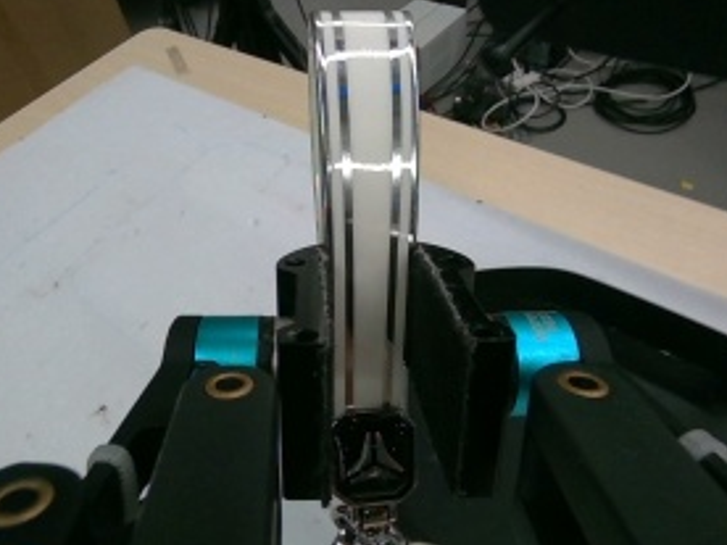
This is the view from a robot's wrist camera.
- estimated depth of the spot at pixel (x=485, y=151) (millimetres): 431
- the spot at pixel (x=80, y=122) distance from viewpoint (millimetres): 501
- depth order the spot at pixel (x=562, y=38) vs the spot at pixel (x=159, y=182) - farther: spot at pixel (x=159, y=182)
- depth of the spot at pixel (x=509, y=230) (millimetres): 356
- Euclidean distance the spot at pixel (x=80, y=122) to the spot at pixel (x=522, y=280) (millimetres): 418
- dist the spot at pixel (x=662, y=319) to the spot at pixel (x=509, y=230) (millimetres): 103
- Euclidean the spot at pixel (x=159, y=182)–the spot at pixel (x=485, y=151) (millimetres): 247
